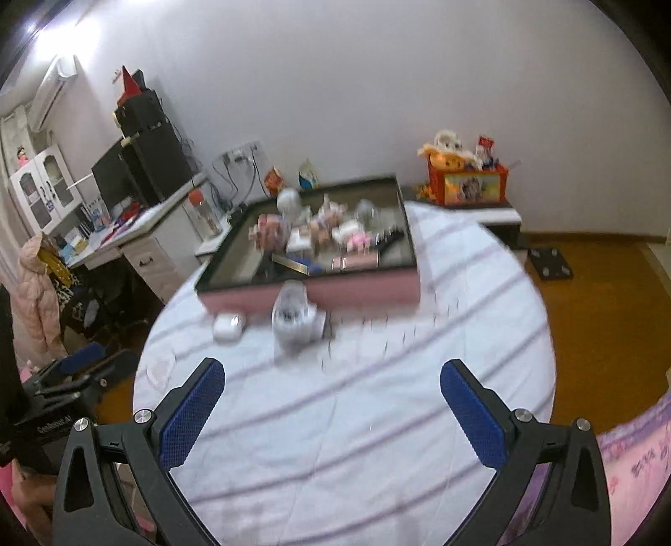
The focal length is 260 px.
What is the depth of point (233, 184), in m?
1.260
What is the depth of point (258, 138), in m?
1.076
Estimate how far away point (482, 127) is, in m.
0.863
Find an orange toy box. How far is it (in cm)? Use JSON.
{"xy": [470, 182], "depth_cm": 86.4}
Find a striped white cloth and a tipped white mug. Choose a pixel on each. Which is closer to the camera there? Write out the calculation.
Striped white cloth: at (356, 399), depth ~ 21.7 cm
Tipped white mug: at (294, 320), depth ~ 26.6 cm
Compare the depths: 21.7 < 26.6
Closer: striped white cloth
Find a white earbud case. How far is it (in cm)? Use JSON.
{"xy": [228, 326], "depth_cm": 30.2}
